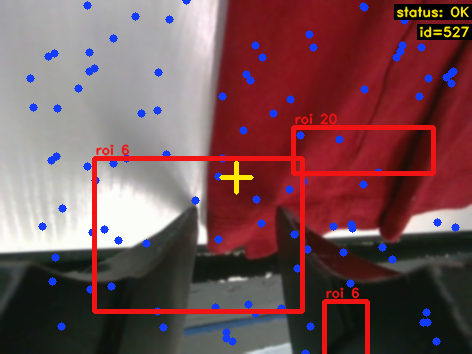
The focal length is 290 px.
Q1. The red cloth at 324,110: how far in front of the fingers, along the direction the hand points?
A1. roughly 2.4 centimeters

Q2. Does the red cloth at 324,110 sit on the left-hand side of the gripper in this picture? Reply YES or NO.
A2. NO

